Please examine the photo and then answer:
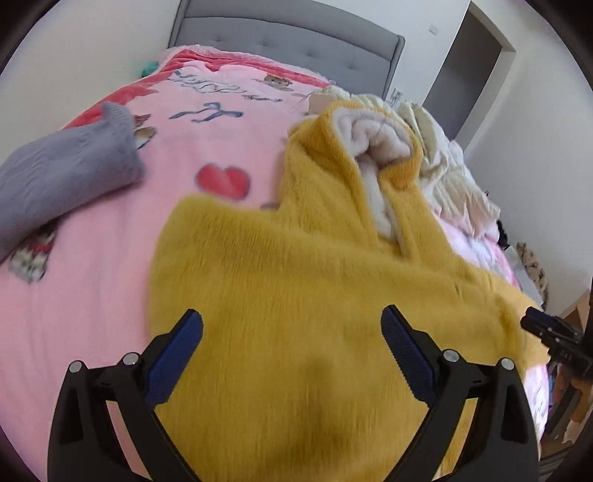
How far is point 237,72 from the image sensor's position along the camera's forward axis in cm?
79.6

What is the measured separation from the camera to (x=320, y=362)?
136 millimetres

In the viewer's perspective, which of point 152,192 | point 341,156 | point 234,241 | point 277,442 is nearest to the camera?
point 277,442

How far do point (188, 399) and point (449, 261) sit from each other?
34.5cm

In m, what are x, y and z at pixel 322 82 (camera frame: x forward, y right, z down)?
(0.984, 0.162, -0.911)

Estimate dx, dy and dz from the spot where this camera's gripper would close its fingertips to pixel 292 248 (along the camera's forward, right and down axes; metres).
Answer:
(0.039, 0.000, -0.036)

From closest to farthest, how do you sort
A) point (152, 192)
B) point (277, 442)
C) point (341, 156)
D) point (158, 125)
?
point (277, 442)
point (152, 192)
point (341, 156)
point (158, 125)

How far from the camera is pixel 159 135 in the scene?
324 millimetres

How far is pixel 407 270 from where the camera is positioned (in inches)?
8.13

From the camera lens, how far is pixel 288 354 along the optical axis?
0.441 feet

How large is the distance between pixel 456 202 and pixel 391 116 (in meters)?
0.270

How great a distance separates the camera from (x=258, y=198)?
28.4 centimetres

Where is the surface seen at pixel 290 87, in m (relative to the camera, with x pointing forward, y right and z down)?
(0.845, -0.015, -0.740)

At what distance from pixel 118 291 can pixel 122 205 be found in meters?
0.117

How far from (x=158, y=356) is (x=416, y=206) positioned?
387 mm

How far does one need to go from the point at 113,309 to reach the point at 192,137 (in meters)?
0.316

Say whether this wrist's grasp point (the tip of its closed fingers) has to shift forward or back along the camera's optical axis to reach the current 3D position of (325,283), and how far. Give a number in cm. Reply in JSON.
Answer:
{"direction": "forward", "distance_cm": 4.1}

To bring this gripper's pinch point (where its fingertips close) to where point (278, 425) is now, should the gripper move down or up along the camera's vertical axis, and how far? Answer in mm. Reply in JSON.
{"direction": "down", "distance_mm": 69}

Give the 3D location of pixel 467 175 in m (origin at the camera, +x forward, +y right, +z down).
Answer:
(0.430, 0.444, -0.187)

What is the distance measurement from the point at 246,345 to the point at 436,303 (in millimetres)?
188

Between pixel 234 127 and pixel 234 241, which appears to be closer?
pixel 234 241

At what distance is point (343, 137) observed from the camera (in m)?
0.298

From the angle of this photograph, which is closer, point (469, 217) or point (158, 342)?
point (158, 342)

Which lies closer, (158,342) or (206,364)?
(158,342)

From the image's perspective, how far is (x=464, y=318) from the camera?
18.8cm

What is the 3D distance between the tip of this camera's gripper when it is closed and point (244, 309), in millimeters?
34

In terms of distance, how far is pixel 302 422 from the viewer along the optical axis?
10.8cm
